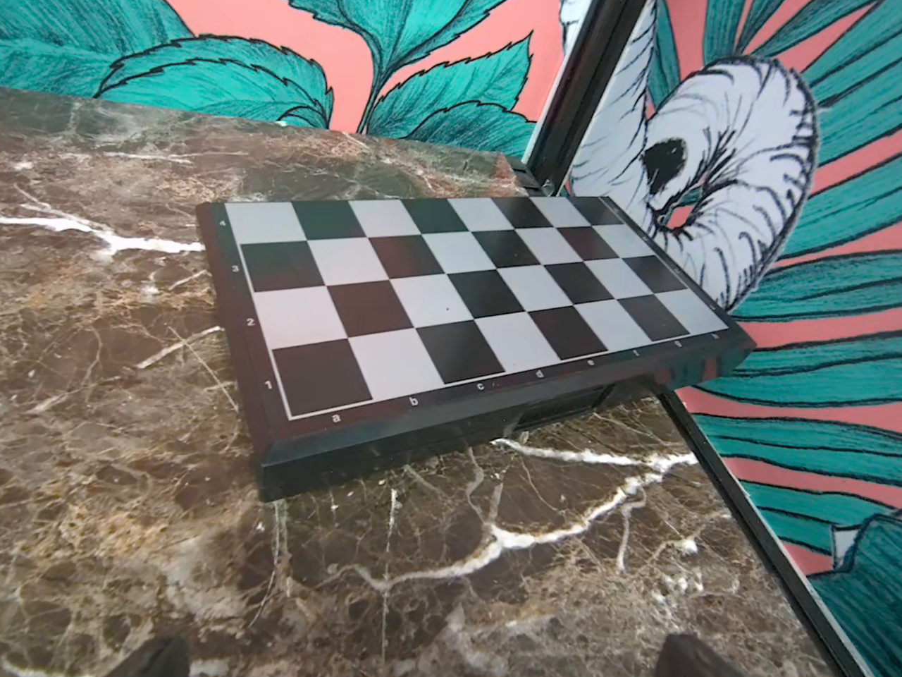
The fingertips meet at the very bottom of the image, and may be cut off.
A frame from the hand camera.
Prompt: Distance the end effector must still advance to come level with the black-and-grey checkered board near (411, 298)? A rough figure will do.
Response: 6 inches.

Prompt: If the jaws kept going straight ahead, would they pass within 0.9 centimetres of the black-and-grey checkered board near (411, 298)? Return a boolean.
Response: False

